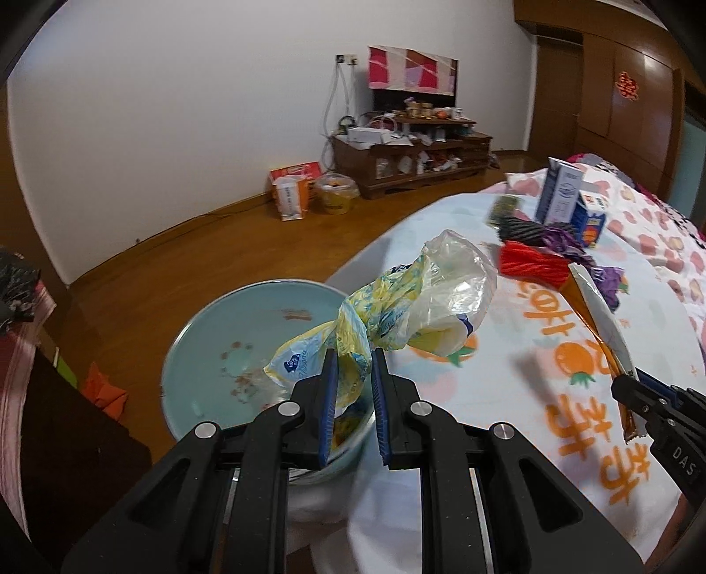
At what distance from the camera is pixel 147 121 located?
1.10m

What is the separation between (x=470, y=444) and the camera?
6.5cm

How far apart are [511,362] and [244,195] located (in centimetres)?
202.0

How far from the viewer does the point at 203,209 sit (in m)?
1.70

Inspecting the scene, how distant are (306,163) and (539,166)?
3496 millimetres

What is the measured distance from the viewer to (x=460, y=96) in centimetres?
216.8

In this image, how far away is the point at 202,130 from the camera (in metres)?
1.36

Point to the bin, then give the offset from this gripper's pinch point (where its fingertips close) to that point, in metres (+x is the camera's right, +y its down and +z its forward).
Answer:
(212, 353), offset (-0.175, 0.044, 0.171)

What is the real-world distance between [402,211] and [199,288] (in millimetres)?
1329

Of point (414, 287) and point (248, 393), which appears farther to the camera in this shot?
point (248, 393)

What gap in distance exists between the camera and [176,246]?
156.3 centimetres

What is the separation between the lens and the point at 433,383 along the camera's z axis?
19.4 cm

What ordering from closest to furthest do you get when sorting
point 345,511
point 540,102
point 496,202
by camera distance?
point 345,511, point 496,202, point 540,102

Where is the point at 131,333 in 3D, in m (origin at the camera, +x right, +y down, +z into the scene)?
(-1.110, 0.217, 1.020)

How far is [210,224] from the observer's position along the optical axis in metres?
1.74

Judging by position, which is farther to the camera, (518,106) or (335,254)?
(518,106)

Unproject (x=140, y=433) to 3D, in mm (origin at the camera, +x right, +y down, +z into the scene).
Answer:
(-789, 530, 669)

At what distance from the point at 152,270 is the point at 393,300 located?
1.81 m
